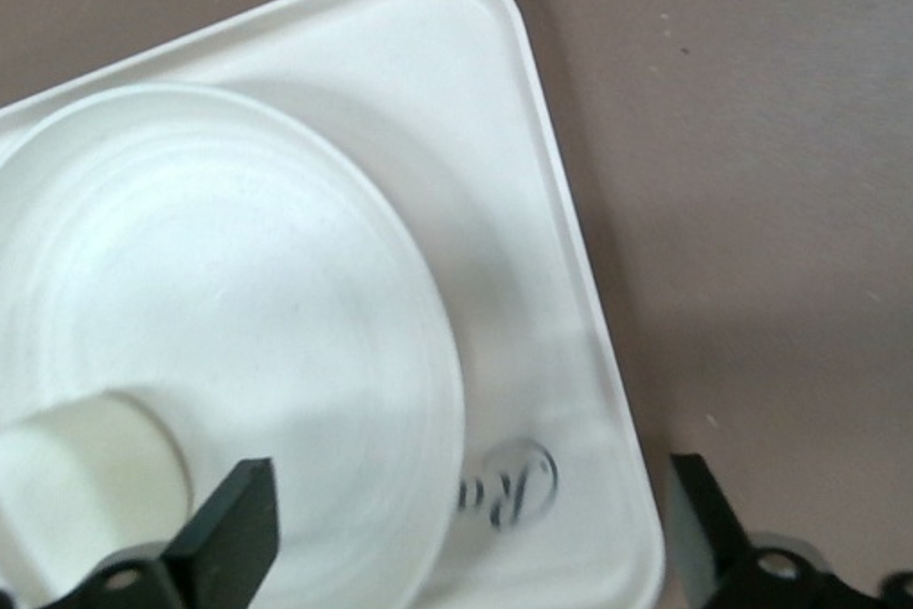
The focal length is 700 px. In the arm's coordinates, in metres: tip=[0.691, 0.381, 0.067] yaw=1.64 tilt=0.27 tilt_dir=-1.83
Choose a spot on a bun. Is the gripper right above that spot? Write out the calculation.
Bun: at (85, 496)
Going straight down, the gripper lands at: (532, 398)
Error right in the picture: about -0.160 m
Error up in the picture: about -0.040 m
Picture right, in the arm's axes = (cos(yaw), sin(yaw)) = (cos(1.64), sin(1.64)) = (-0.069, 0.998)
Picture up, in the arm's axes = (-sin(yaw), cos(yaw)) = (-0.998, -0.069)
Move = error right * picture right + error up * picture up = -0.160 * (-0.069, 0.998) + (-0.040) * (-0.998, -0.069) = (0.051, -0.157) m
New position = tip + move = (0.691, 0.381) + (0.051, -0.157) = (0.742, 0.224) m
Distance to move = sqrt(0.051^2 + (-0.157)^2) = 0.165 m
Lined up (within 0.02 m)? 0.165 >= 0.02, so no
